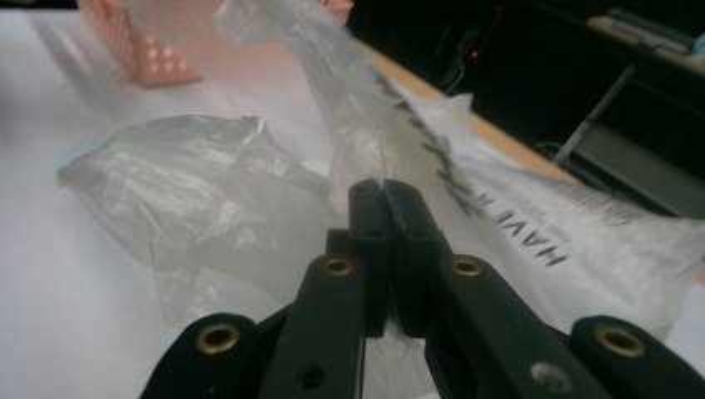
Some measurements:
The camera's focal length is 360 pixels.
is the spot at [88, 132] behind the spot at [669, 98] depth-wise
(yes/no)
No
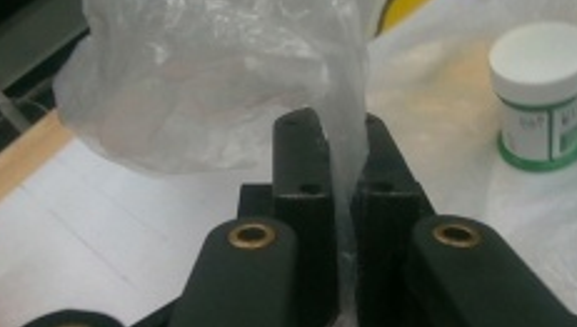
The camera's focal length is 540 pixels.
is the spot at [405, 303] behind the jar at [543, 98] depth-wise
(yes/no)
No
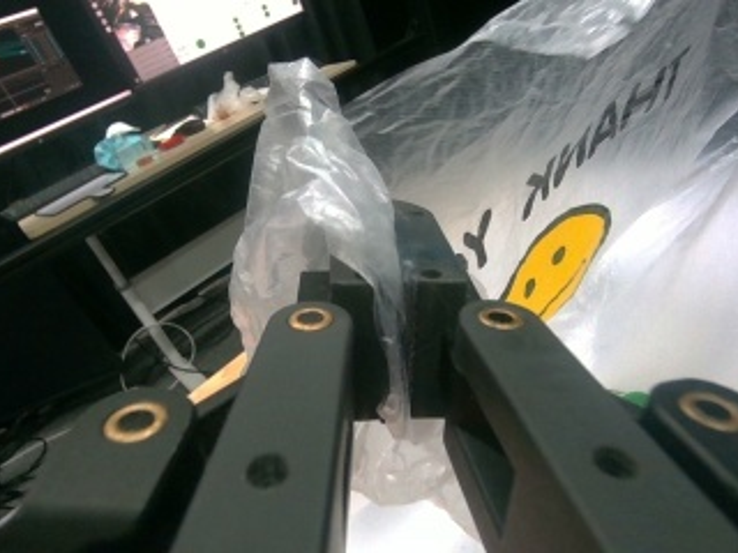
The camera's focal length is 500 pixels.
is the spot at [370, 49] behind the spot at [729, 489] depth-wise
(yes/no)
Yes
